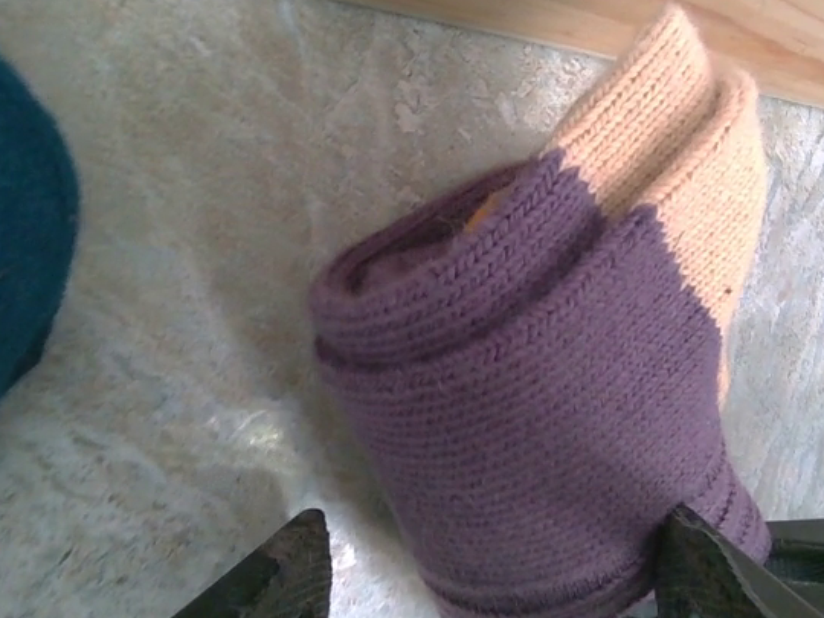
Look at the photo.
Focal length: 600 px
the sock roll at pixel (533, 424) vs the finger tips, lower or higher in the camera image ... Higher
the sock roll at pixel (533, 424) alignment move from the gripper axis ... Right by 0.005 m, up by 0.026 m
